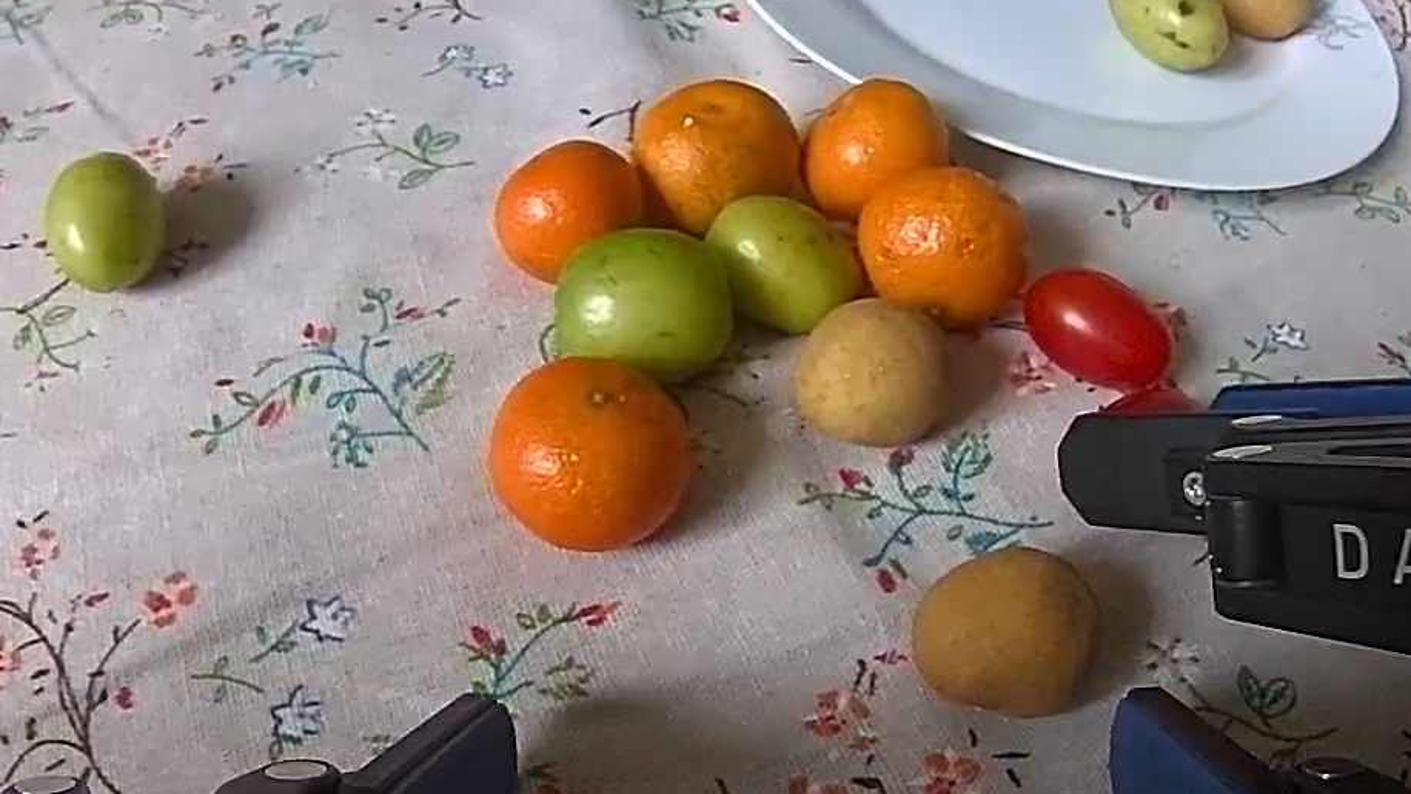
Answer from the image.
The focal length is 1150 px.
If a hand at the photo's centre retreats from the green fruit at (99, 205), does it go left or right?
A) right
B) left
A
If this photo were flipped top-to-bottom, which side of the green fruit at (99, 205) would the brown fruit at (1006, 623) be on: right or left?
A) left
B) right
B
